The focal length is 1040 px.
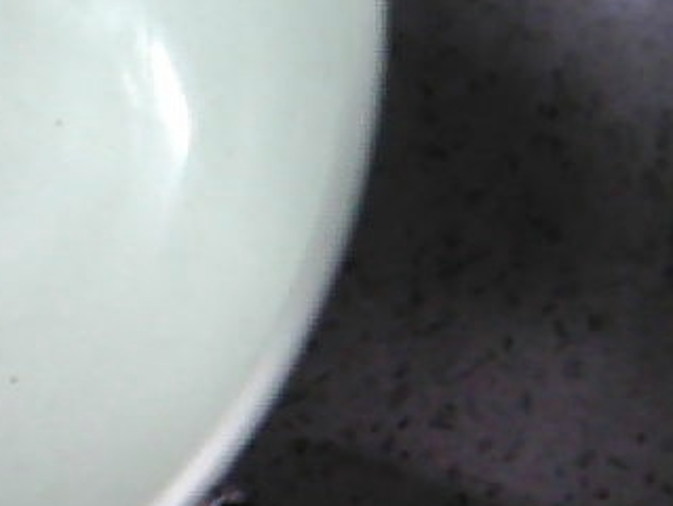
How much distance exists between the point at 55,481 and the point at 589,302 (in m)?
0.073

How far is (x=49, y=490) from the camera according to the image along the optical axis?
0.390ft

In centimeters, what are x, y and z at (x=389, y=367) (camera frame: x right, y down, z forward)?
(0.7, 1.6, 14.5)

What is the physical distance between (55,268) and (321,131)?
0.189 feet

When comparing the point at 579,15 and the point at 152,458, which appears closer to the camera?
the point at 152,458

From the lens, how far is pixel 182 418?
0.112m

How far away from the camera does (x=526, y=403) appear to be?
143 mm

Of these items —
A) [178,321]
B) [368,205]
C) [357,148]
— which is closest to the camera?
[357,148]

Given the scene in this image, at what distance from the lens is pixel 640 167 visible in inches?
5.72

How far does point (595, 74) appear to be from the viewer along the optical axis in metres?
0.147

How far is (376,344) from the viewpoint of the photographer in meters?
0.146

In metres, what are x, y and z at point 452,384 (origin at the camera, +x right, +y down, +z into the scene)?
(0.016, 0.018, 0.144)

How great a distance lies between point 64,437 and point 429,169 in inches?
2.44

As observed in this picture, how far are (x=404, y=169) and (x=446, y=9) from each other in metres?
0.023

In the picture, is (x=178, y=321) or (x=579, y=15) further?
(x=579, y=15)

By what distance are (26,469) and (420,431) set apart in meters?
0.053

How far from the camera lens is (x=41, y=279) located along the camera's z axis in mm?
142

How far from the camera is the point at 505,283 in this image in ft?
0.475

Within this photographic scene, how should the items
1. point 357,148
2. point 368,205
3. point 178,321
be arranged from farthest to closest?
point 368,205 → point 178,321 → point 357,148

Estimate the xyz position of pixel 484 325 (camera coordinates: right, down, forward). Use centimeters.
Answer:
(2.0, 1.0, 14.5)

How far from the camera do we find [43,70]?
146mm

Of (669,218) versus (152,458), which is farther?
(669,218)

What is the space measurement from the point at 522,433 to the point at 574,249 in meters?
0.025
